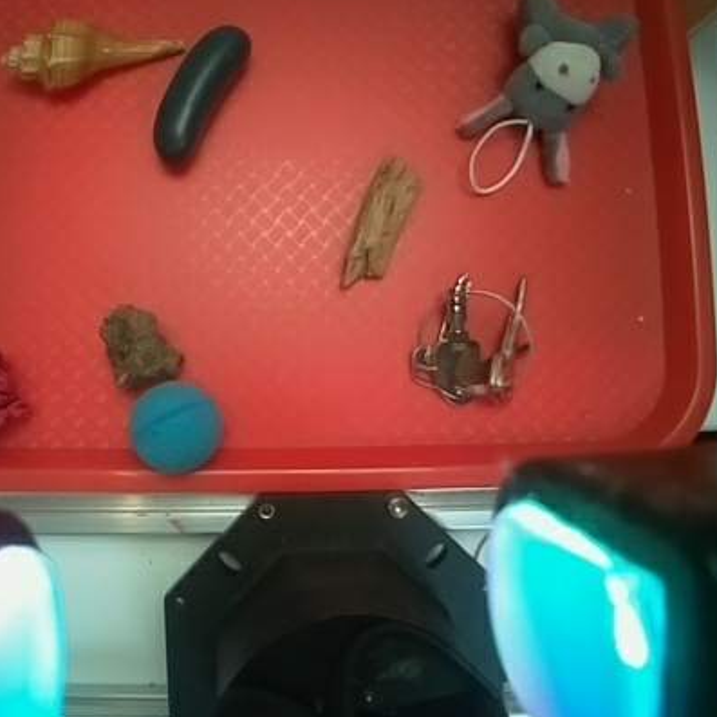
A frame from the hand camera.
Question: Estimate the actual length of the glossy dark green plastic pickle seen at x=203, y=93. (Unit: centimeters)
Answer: roughly 6.8 cm

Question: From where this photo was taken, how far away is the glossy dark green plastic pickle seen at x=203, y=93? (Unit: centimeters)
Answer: roughly 26.3 cm

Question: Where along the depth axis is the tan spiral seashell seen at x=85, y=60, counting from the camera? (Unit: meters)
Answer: roughly 0.267 m

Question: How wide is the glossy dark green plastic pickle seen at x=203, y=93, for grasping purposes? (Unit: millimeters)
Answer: roughly 24 mm

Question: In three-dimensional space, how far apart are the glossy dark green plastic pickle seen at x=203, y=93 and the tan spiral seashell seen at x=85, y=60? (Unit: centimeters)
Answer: roughly 5.8 cm

